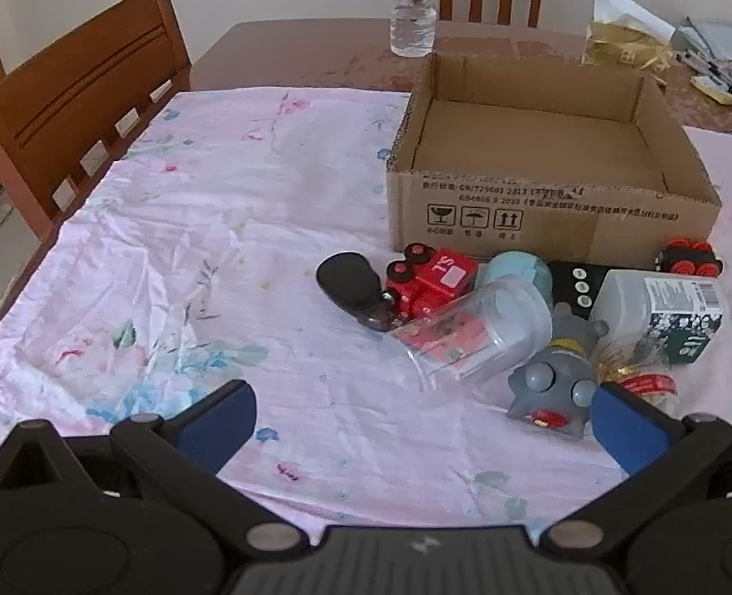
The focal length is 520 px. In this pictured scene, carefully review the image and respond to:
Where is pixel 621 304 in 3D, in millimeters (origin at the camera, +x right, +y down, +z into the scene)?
(150, 6, 276)

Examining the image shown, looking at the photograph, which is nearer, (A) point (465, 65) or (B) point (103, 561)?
(B) point (103, 561)

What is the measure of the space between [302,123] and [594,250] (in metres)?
0.33

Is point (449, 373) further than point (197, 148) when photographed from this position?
No

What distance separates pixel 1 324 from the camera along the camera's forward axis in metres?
0.36

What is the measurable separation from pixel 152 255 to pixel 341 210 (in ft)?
0.54

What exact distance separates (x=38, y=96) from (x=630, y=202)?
623 mm

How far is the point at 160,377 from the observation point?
328 millimetres

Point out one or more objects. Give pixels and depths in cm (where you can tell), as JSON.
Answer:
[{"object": "clear plastic cup", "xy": [472, 331]}, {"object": "red toy train", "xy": [430, 279], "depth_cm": 32.7}, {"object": "black remote", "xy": [572, 276], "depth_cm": 36.1}, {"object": "empty cardboard box", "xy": [551, 207], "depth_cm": 33.6}, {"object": "pink floral cloth", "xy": [210, 241], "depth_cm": 41.1}]

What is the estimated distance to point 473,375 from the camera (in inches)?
12.58

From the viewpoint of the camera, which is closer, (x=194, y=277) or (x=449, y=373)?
(x=449, y=373)

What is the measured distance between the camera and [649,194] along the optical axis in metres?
0.31

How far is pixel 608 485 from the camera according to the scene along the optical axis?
263mm

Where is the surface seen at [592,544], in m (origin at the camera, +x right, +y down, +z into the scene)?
(0.028, 0.033, 0.057)

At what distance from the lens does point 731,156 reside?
0.48 meters

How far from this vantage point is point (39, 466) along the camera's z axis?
0.08 meters

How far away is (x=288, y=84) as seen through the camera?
0.61 metres

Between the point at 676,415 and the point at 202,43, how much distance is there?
1668 millimetres
